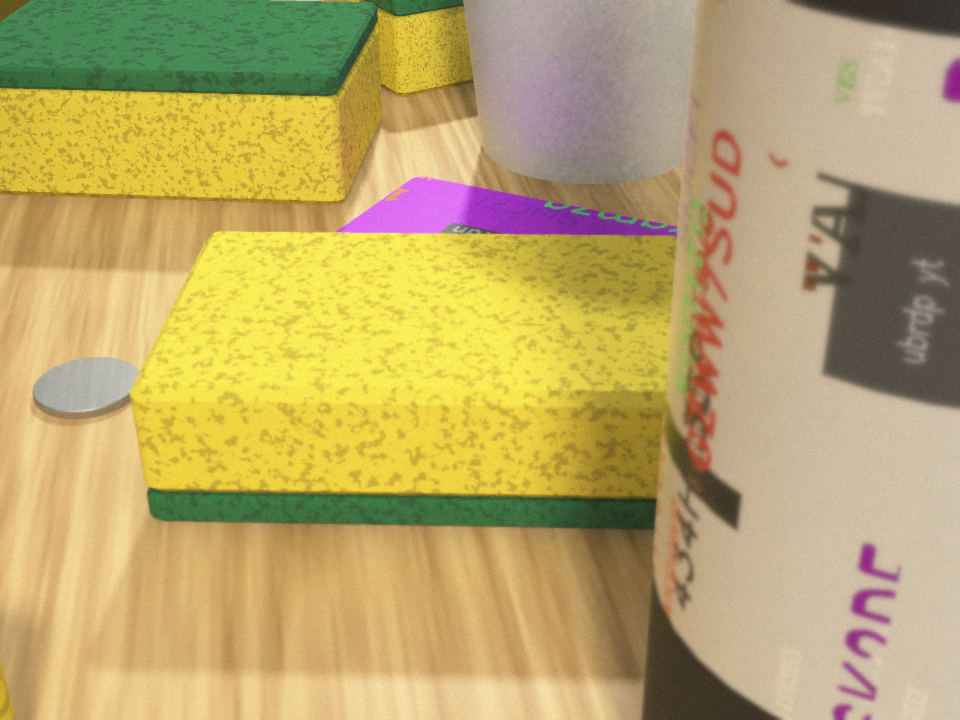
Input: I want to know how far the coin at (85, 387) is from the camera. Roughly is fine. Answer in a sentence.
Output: The coin at (85, 387) appears at a camera distance of 27 centimetres.
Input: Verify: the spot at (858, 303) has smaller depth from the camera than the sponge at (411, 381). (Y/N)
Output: Y
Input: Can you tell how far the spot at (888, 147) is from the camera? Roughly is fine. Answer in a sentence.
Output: The spot at (888, 147) is at a depth of 11 centimetres.
